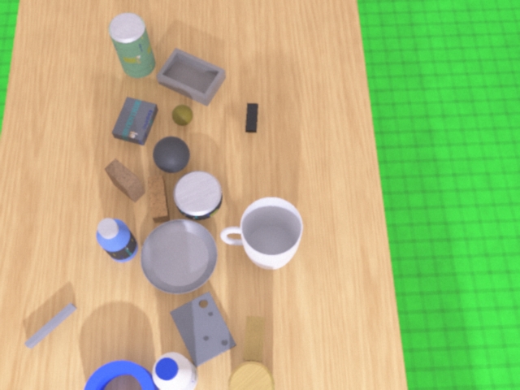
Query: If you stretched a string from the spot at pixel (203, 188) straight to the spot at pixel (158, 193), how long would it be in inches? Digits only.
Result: 3.2
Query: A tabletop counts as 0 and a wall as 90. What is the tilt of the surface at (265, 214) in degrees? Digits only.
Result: 86
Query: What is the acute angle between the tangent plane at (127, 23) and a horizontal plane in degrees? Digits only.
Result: 0
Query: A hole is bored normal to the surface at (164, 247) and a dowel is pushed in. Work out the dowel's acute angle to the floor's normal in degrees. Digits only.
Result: 0
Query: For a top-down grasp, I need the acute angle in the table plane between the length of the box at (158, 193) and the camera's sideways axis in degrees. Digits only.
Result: 80
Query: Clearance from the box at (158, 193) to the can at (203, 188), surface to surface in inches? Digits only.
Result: 0.6
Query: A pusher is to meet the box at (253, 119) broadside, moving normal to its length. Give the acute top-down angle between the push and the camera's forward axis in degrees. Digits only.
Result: 87
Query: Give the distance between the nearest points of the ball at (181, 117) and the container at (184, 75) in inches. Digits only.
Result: 1.1
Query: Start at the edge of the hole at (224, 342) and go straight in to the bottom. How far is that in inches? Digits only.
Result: 0.2
